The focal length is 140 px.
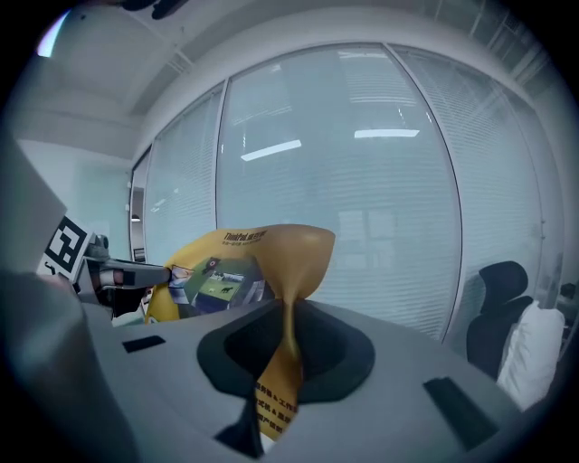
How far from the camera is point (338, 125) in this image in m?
0.436

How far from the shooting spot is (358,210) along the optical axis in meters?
0.429

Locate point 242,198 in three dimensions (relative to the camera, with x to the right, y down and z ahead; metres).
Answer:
(-0.206, -0.142, 0.563)

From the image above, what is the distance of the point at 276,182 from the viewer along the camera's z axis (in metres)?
0.516

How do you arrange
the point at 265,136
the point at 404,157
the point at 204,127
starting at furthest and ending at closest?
the point at 204,127 → the point at 265,136 → the point at 404,157

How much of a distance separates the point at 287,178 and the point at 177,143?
99.4 centimetres

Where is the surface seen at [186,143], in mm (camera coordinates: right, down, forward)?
(-714, -608, 708)

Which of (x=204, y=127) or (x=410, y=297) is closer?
(x=410, y=297)

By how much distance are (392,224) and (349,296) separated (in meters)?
0.288

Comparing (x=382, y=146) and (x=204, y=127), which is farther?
(x=204, y=127)

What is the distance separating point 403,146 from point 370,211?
29.0 cm

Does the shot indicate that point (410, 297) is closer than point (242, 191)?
Yes

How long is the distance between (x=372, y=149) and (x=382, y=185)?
0.459 ft

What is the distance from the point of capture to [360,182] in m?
0.424

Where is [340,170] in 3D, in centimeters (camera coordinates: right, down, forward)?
(17.6, -21.6, 44.3)

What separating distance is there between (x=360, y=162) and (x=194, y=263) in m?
0.544

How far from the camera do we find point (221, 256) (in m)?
0.175

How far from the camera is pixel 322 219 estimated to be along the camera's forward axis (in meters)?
0.467

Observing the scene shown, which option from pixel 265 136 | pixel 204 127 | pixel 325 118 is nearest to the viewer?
pixel 325 118

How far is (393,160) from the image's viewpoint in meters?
0.383

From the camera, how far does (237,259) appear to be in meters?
0.161

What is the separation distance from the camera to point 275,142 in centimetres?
51.5

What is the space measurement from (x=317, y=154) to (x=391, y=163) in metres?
0.271
